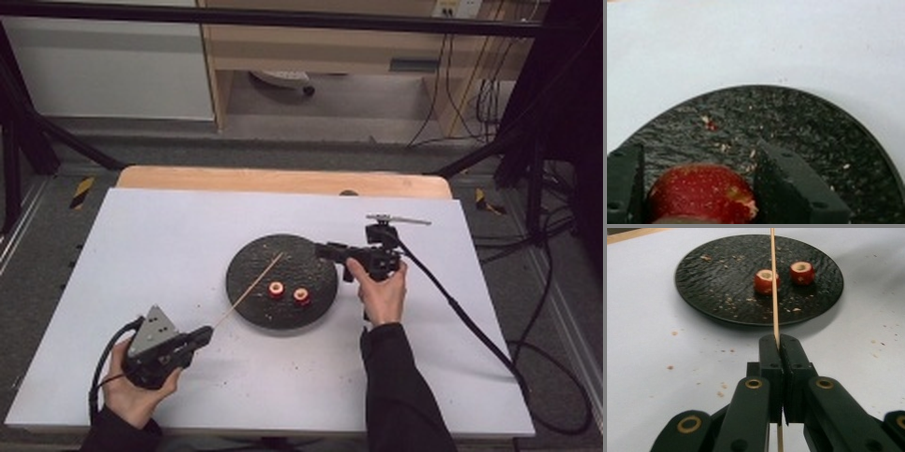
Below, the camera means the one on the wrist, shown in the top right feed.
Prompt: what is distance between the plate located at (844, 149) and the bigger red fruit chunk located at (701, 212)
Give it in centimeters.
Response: 13.0

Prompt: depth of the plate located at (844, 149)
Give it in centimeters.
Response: 20.5

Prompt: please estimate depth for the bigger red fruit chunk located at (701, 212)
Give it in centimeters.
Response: 8.7

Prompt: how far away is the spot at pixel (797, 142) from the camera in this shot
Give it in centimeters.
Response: 22.4

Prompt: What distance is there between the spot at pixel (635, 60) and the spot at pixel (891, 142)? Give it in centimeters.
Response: 26.1

